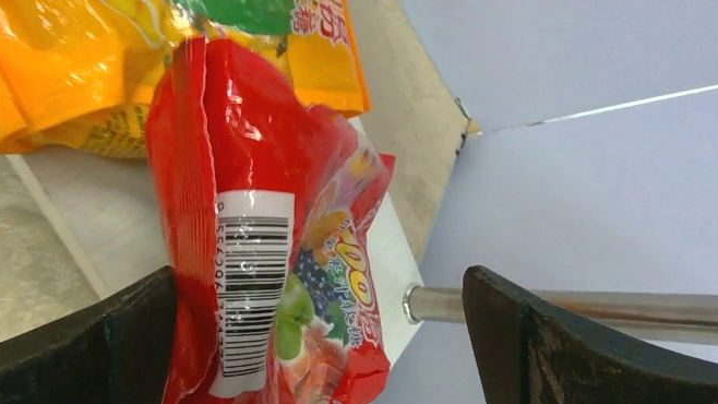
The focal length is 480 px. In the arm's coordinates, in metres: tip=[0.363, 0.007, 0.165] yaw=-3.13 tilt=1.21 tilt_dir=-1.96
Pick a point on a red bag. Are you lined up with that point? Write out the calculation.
Red bag: pixel (273, 179)
Spot straight below the gripper: (116, 283)
Gap right in the picture: about -0.040 m (measured parallel to the ground, though from here the point appears right of the landing spot)
Gap up in the picture: about 0.019 m
Picture right, in the arm's axes = (cos(yaw), sin(yaw)) = (cos(-3.13), sin(-3.13)) = (-1.000, -0.012)
Picture up, in the arm's axes = (-sin(yaw), cos(yaw)) = (0.012, -1.000)
Move = gap right * picture right + gap up * picture up = -0.040 * (-1.000, -0.012) + 0.019 * (0.012, -1.000) = (0.040, -0.019) m
New position = tip + move = (0.363, 0.007) + (0.040, -0.019) = (0.403, -0.012) m
Length of the move = sqrt(0.040^2 + (-0.019)^2) = 0.044 m
Lined up (within 0.02 m)? 0.044 >= 0.02, so no
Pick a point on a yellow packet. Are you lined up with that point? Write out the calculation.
Yellow packet: pixel (60, 26)
Spot straight below the gripper: (116, 283)
Gap right in the picture: about -0.069 m
Gap up in the picture: about 0.071 m
Picture right, in the arm's axes = (cos(yaw), sin(yaw)) = (cos(-3.13), sin(-3.13)) = (-1.000, -0.012)
Picture up, in the arm's axes = (-sin(yaw), cos(yaw)) = (0.012, -1.000)
Move = gap right * picture right + gap up * picture up = -0.069 * (-1.000, -0.012) + 0.071 * (0.012, -1.000) = (0.070, -0.070) m
New position = tip + move = (0.363, 0.007) + (0.070, -0.070) = (0.433, -0.063) m
Length of the move = sqrt(0.070^2 + (-0.070)^2) = 0.099 m
Lined up (within 0.02 m)? 0.099 >= 0.02, so no
